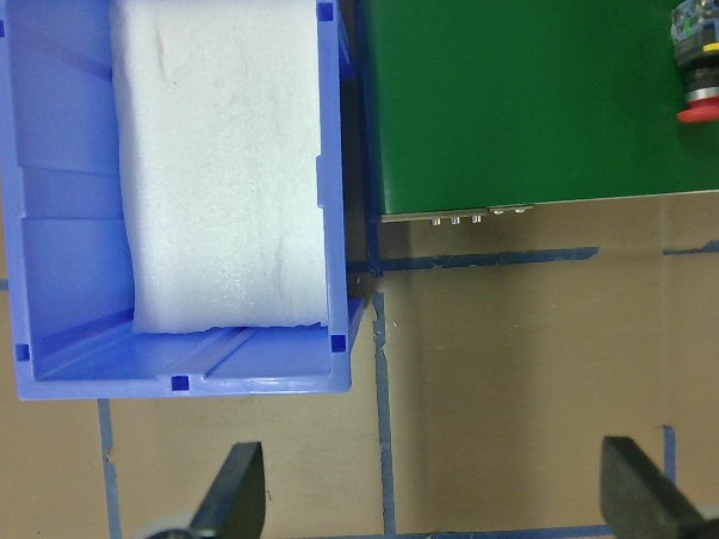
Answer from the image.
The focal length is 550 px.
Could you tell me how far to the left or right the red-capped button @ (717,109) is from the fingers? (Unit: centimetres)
I'd say 20.7 cm right.

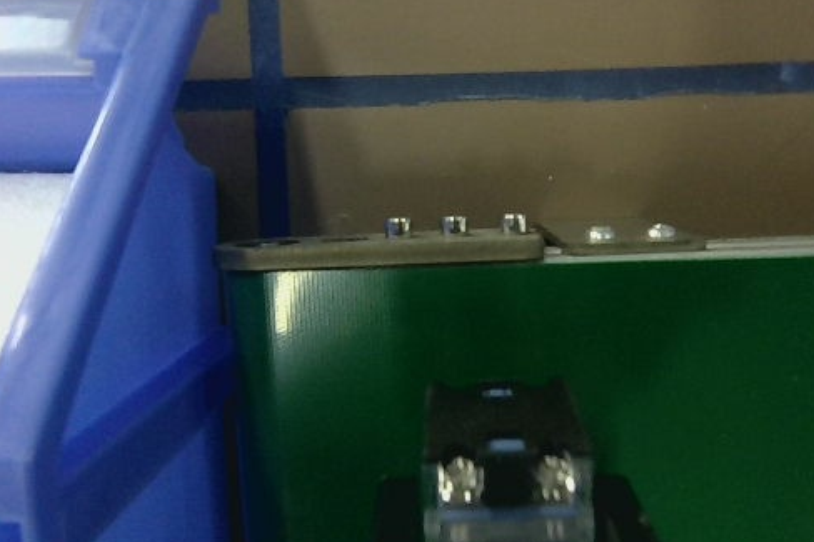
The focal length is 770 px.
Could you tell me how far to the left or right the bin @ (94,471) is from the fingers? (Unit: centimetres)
I'd say 7.7 cm left.

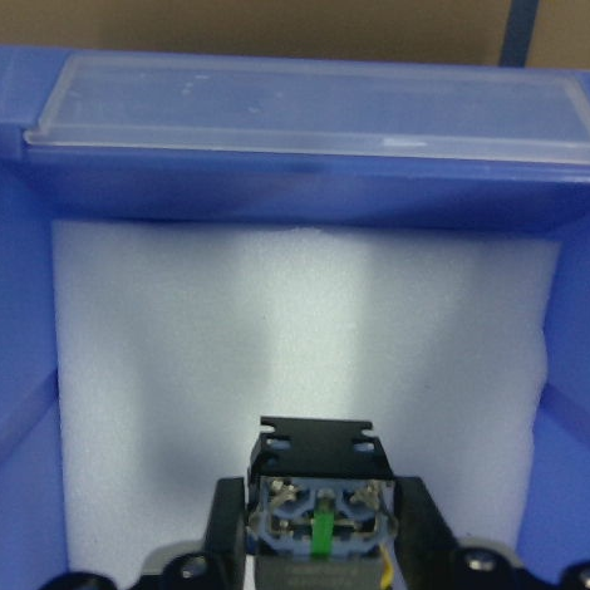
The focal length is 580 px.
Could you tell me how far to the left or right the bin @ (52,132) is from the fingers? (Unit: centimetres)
I'd say 7.0 cm left.

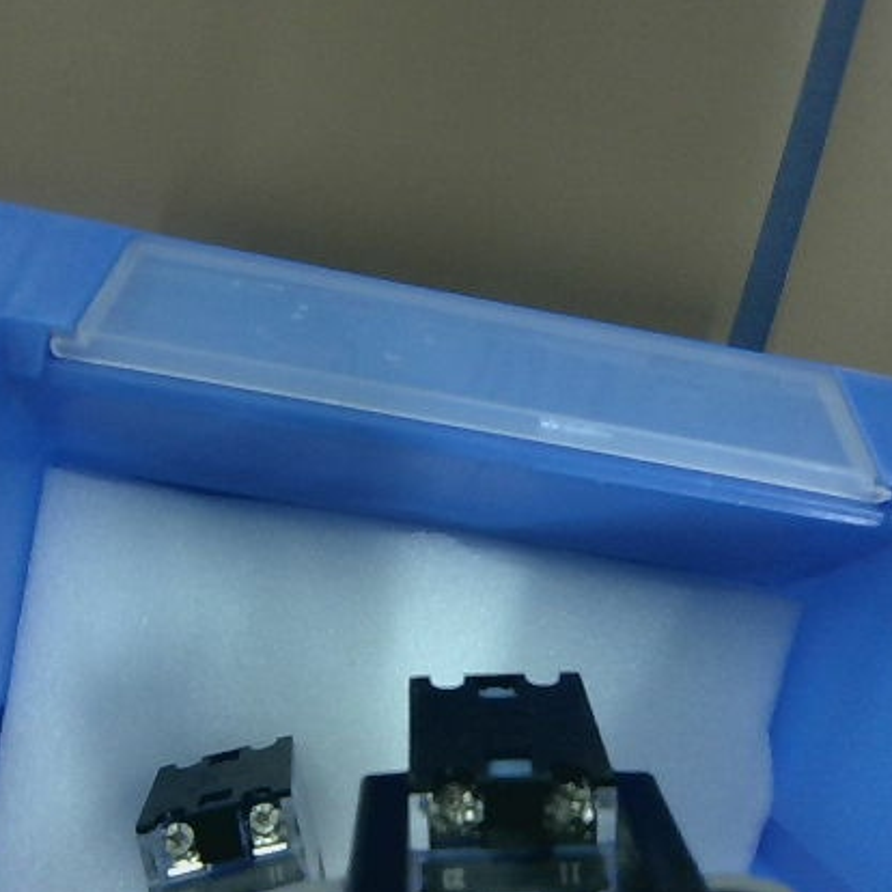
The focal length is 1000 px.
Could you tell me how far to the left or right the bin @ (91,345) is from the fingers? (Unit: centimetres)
I'd say 7.2 cm left.

